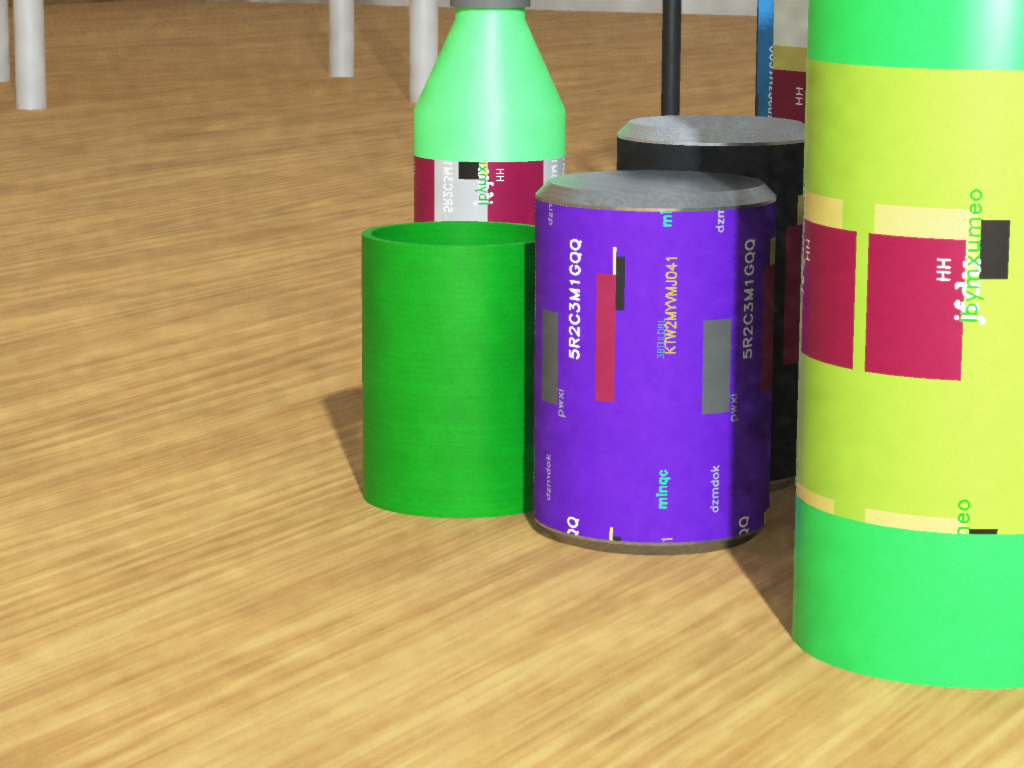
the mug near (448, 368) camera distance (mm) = 815
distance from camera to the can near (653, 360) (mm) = 763
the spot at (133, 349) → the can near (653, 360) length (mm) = 422
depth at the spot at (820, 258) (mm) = 657
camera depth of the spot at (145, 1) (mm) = 4946
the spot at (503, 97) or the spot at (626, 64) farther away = spot at (626, 64)
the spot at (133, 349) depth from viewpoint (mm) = 1130
